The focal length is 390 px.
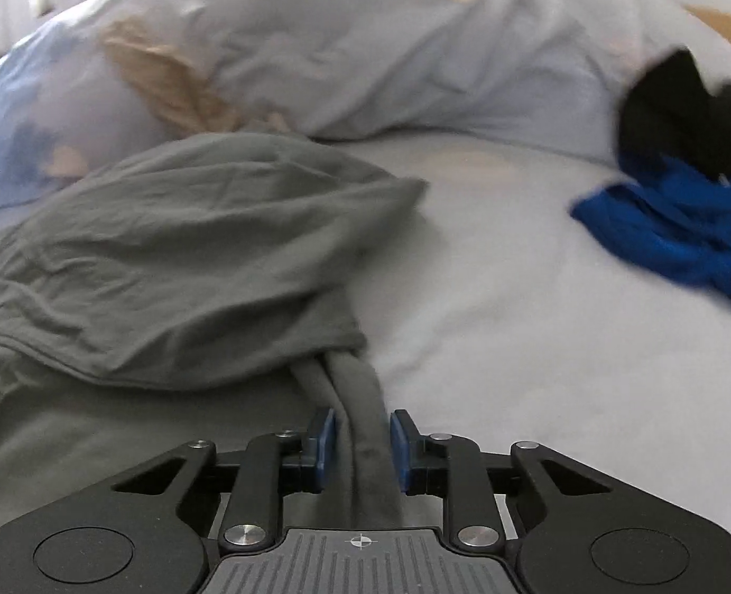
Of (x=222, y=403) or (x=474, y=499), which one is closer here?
(x=474, y=499)

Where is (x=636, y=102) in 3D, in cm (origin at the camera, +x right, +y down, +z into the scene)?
(32.7, -24.3, 35.8)

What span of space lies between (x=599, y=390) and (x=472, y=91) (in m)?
0.40

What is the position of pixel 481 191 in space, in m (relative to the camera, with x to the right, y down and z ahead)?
(0.101, -0.093, 0.332)

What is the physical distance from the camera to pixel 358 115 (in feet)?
1.40

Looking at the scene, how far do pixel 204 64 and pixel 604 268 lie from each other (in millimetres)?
441

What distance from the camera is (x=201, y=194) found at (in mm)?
197

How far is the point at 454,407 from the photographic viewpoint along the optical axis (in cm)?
15.7

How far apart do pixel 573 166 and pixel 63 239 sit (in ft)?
1.61

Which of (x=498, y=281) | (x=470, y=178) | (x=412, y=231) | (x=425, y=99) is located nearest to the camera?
(x=498, y=281)

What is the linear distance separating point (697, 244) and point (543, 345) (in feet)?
0.71

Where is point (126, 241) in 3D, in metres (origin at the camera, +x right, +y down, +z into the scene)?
(-0.118, -0.029, 0.171)

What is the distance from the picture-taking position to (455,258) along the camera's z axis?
0.25m

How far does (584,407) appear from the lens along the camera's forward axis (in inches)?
5.98

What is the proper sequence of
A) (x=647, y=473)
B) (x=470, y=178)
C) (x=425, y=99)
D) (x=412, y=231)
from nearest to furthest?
(x=647, y=473) < (x=412, y=231) < (x=470, y=178) < (x=425, y=99)

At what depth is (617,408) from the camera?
15.0 centimetres

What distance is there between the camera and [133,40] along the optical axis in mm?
346

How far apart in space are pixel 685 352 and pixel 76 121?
0.64 metres

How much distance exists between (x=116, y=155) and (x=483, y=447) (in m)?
0.49

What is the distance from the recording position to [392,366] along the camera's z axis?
0.17 m

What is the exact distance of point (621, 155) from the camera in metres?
0.40

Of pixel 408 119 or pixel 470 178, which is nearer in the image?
pixel 470 178

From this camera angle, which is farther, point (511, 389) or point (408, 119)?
point (408, 119)
